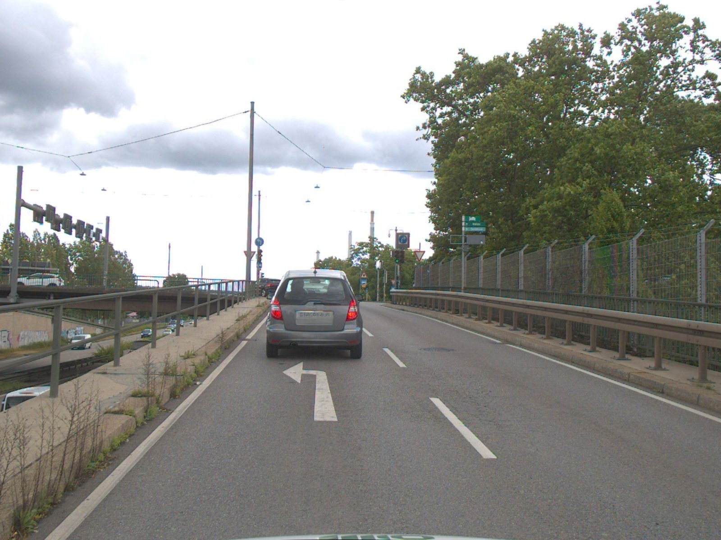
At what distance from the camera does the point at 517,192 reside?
33.8 meters

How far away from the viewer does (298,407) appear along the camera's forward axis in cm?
826

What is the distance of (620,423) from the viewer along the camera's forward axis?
7.80 metres

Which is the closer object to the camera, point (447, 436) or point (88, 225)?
point (447, 436)

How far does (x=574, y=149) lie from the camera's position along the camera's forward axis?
28.0m

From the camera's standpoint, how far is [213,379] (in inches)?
406

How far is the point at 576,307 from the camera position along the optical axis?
49.1 ft

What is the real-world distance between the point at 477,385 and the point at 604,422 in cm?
273

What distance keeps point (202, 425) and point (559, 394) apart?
4835 mm

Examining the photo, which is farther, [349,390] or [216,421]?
[349,390]

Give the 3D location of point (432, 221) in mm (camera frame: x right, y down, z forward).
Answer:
(3797, -2467, 38692)

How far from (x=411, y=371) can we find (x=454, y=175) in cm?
2015

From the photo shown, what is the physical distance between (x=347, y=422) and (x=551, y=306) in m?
9.88

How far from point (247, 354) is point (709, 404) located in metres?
7.82

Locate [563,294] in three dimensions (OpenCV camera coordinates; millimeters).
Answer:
(4934, 555, 17893)

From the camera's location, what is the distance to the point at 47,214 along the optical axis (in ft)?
174

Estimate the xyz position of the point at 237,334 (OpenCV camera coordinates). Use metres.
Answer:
(-2.85, 1.43, 16.77)

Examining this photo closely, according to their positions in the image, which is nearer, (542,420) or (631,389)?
(542,420)

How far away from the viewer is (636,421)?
25.8ft

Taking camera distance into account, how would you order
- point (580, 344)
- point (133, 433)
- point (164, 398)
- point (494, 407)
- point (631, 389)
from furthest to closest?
point (580, 344)
point (631, 389)
point (494, 407)
point (164, 398)
point (133, 433)

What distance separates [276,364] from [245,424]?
487cm

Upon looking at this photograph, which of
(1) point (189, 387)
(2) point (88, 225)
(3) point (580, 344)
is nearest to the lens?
(1) point (189, 387)

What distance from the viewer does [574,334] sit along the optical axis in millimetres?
15593
